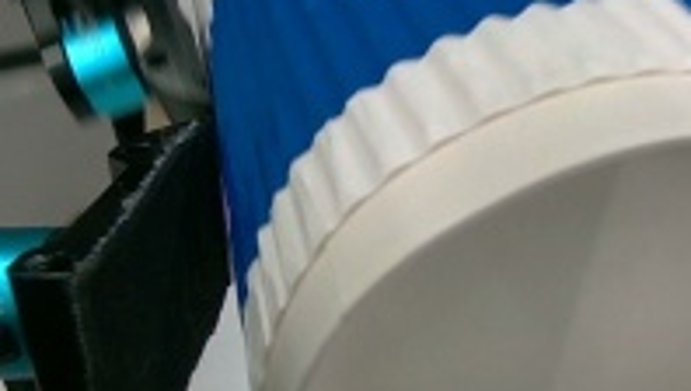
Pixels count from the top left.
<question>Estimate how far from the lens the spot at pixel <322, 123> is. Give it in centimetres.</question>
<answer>Close to 6.6 cm.</answer>
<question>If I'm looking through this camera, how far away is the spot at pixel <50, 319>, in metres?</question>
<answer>The camera is 0.077 m from the spot at pixel <50, 319>.</answer>
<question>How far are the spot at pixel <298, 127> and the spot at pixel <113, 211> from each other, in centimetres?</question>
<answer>Straight line: 2.7 cm.</answer>
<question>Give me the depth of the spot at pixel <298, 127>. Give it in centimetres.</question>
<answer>The spot at pixel <298, 127> sits about 6.9 cm away.</answer>
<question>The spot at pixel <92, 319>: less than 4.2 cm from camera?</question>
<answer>No.</answer>
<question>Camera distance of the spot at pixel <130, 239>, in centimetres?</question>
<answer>The depth is 8.3 cm.</answer>
